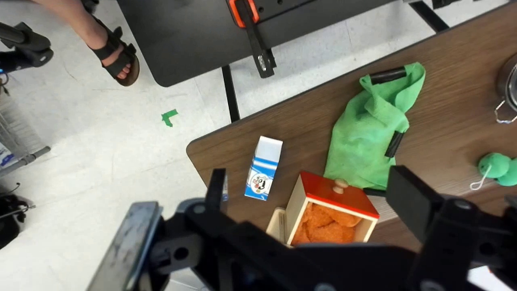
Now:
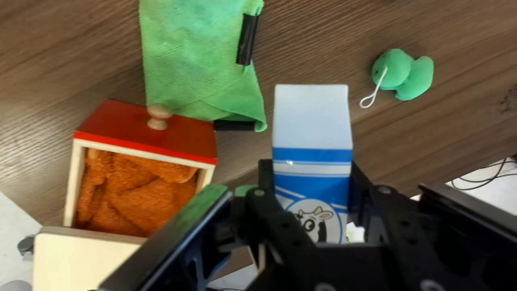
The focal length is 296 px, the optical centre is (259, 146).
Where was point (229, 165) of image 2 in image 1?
hidden
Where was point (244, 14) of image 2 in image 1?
[395, 131]
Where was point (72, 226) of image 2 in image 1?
[287, 245]
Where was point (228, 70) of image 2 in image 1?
[378, 159]
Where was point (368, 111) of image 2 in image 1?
[477, 190]
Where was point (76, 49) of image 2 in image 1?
[293, 143]
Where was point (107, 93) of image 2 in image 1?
[302, 167]
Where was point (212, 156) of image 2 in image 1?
[375, 213]
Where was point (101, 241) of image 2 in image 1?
hidden
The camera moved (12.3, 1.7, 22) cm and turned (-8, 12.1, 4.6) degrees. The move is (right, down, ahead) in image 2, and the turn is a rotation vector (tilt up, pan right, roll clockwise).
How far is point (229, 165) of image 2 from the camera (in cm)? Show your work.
Match in image 1: hidden, so can't triangulate
Depth ≈ 37.7 cm
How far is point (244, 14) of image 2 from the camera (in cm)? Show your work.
Match in image 1: (395, 131)
Lens distortion: small
Without the rotation = (395, 131) rotated by (8, -12.1, -4.6) degrees = (324, 83)
Parallax in x = 324 − 244 = 80 px
Pixels from centre = 324 − 259 = 65 px
Depth = (focal length × move right − pixels from centre × move ahead) ÷ parallax = (296 × 12.3 − 65 × 22) ÷ 80 = (3640.8 − 1430) ÷ 80 = 2210.8 ÷ 80 = 27.6 cm
